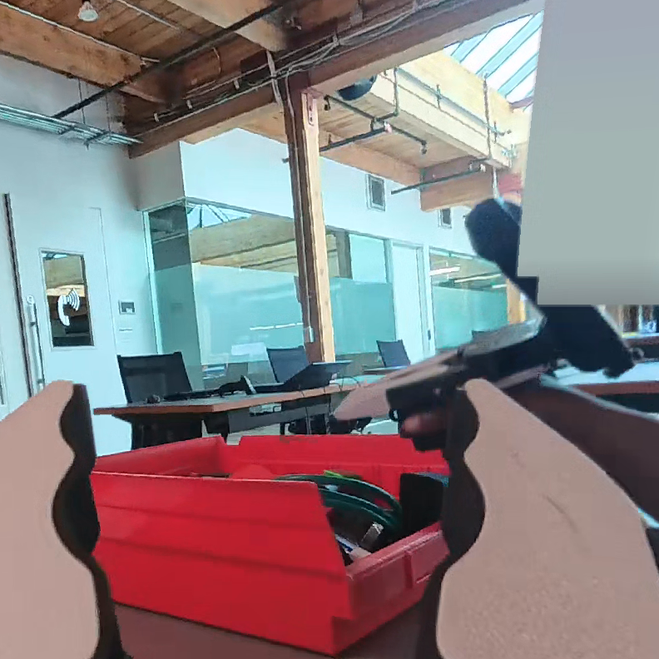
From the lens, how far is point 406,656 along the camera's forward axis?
0.351 metres

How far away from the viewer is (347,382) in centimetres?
357.1

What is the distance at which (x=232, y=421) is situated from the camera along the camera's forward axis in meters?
2.736

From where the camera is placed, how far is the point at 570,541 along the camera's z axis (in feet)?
0.281
